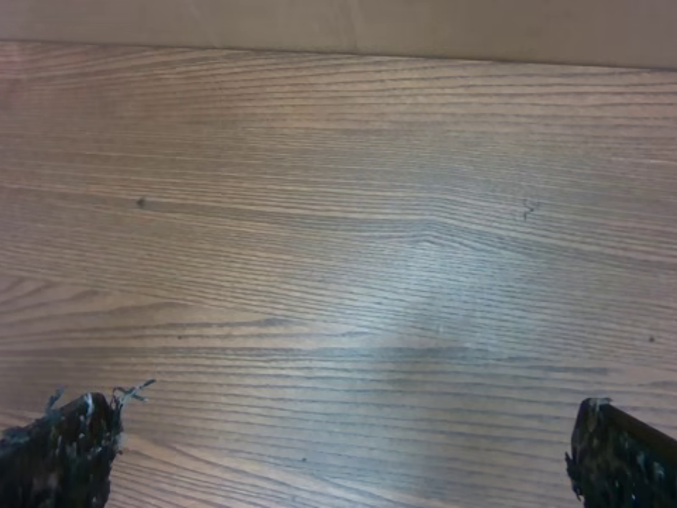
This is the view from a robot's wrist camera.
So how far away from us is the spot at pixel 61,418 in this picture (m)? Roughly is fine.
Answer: 0.08
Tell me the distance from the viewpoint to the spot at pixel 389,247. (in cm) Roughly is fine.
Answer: 39
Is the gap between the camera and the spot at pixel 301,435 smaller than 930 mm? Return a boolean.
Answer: True
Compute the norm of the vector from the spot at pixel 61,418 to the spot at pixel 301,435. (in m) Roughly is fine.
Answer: 0.32
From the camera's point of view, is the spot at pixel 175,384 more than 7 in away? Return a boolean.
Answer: True
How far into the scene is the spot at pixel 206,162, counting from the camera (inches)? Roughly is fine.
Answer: 17
